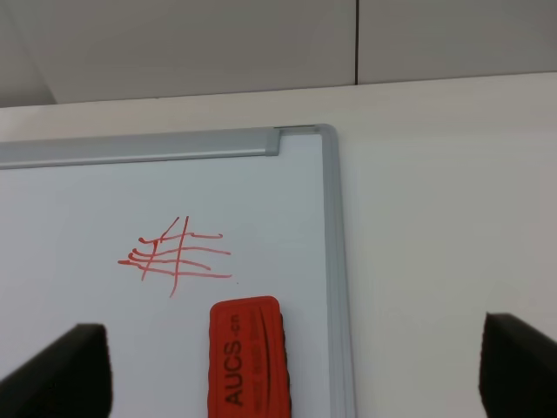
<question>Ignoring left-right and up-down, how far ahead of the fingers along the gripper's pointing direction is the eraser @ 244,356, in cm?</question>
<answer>22.3 cm</answer>
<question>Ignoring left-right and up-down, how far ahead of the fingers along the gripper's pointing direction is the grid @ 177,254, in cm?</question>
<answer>35.3 cm</answer>
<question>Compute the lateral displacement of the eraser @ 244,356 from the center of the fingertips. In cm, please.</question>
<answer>2.2 cm to the left</answer>
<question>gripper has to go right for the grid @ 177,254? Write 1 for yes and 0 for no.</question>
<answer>0</answer>
